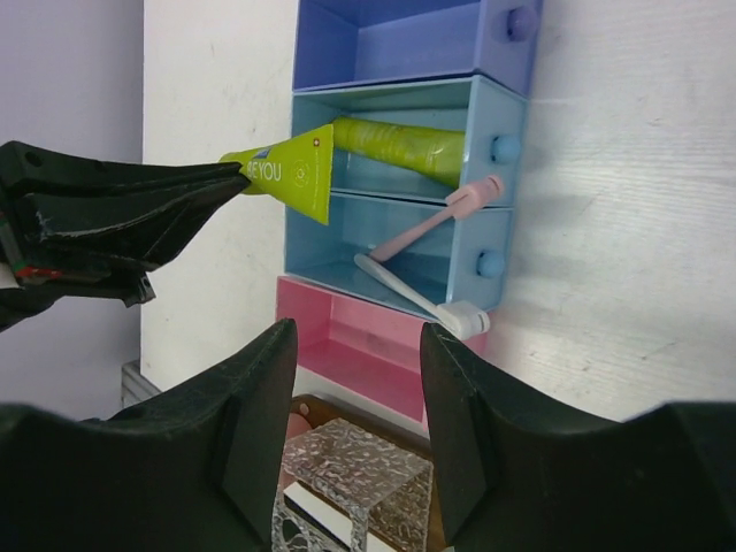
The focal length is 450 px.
Query: Left or right of the claw is the glossy yellow-green toothpaste tube @ 430,152?
A) left
B) right
Result: B
Query: Along the tool's pointing axis, how far past the tip is the glossy yellow-green toothpaste tube @ 430,152?
A) 4 in
B) 8 in
Result: B
